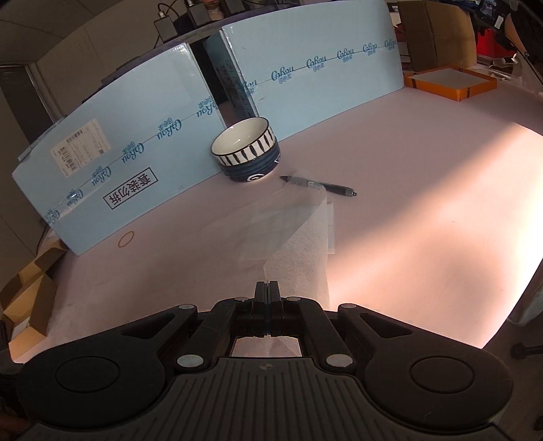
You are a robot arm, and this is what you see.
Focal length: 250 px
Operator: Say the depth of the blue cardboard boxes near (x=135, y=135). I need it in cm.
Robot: Roughly 42.3 centimeters from the viewpoint.
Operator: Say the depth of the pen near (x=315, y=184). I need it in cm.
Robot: Roughly 36.6 centimeters from the viewpoint.
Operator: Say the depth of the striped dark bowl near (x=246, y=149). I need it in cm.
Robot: Roughly 38.4 centimeters from the viewpoint.
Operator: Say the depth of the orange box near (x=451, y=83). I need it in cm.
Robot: Roughly 46.7 centimeters from the viewpoint.
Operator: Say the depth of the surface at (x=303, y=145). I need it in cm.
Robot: Roughly 48.6 centimeters from the viewpoint.
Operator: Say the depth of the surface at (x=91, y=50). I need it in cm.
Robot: Roughly 245.9 centimeters from the viewpoint.
